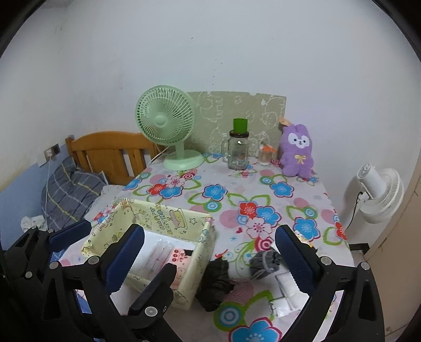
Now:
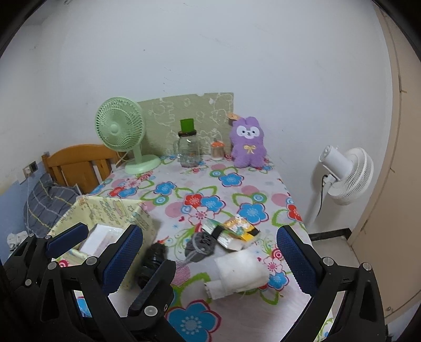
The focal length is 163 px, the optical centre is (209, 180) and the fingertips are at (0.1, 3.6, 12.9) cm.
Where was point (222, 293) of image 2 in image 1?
[286, 311]
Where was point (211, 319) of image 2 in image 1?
[274, 335]
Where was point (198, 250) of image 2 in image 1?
[267, 270]
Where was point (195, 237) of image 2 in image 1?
[265, 256]
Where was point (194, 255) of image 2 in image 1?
[260, 274]
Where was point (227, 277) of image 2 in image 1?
[294, 296]
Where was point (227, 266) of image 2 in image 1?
[294, 286]
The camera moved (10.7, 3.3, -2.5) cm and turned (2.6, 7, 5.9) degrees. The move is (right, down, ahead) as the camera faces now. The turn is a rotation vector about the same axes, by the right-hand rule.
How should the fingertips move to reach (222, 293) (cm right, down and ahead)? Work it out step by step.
Same point in image 1: (286, 311)
Lens distortion: too large to triangulate
Depth: about 20.9 cm
Right of the camera: about 2.1 cm
Down from the camera: about 17.8 cm
Offset = (right, down, depth) - fingertips = (2.1, 17.8, 20.9) - (0.1, 3.6, 12.9) = (2.0, 14.2, 8.0) cm
Between the fingers? no
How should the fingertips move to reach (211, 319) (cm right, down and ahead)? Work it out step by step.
Same point in image 1: (274, 335)
Lens distortion: too large to triangulate
Depth: about 18.1 cm
Right of the camera: about 0.4 cm
Down from the camera: about 21.3 cm
Offset = (right, down, depth) - fingertips = (0.4, 21.3, 18.1) - (0.1, 3.6, 12.9) = (0.3, 17.7, 5.2) cm
Between the fingers? no
